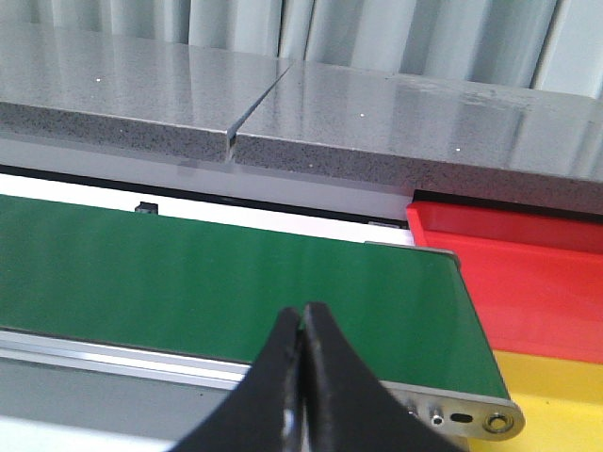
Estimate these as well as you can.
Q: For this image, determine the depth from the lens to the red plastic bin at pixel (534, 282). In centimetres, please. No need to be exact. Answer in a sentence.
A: From where the picture was taken, the red plastic bin at pixel (534, 282) is about 49 centimetres away.
